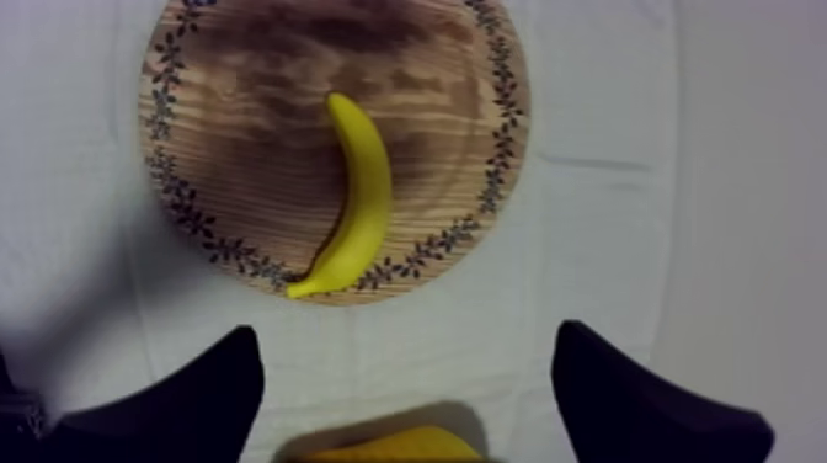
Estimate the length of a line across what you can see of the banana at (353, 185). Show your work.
Physical size ≈ 12.7 cm
Edges: (330, 293), (368, 116)
Apparent size = sqrt((368 - 330)^2 + (293 - 116)^2) = 181 px
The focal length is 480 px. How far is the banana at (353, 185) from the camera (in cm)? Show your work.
Depth = focal length * physical size / apparent size = 480 * 12.7 / 181 = 33.7 cm
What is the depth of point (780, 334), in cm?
37.9
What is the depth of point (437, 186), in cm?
37.3
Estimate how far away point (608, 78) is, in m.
0.41
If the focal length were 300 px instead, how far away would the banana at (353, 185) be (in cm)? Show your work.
Depth = focal length * physical size / apparent size = 300 * 12.7 / 181 = 21.0 cm
